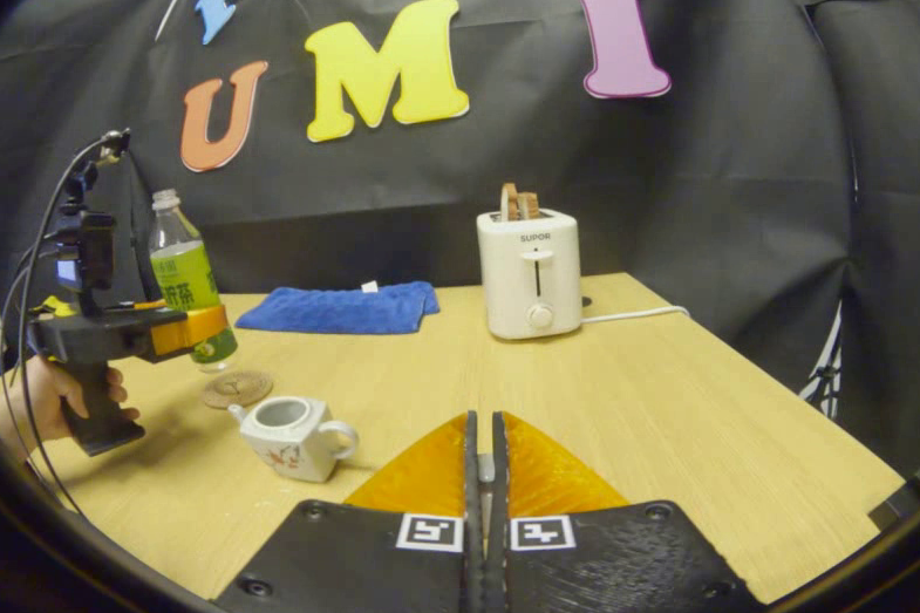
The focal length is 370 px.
Q1. Jaw opening for the white toaster?
a) 44mm
b) 120mm
c) 198mm
d) 73mm
A1. b

Q2. Camera-to-blue cloth range?
a) 271mm
b) 590mm
A2. b

Q3. which one closer to camera, the bottle or the white toaster?
a) the bottle
b) the white toaster
A3. a

Q4. Guess how far the wooden table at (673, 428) is from the lens.
a) 117mm
b) 245mm
A4. b

